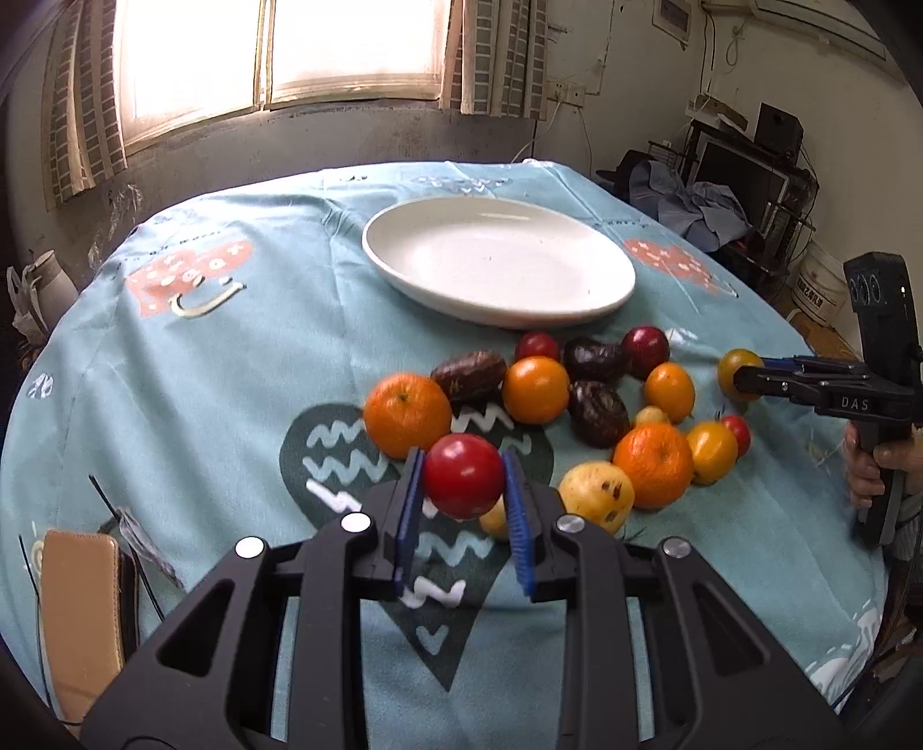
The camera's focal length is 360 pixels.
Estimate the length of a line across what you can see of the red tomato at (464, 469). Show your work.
Actual span ≈ 2.9 cm
Endpoints: (464, 432), (464, 520)
Span in the image = 520 - 432 = 88 px
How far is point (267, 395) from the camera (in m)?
0.19
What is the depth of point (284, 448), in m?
0.17
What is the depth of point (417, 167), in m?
0.58
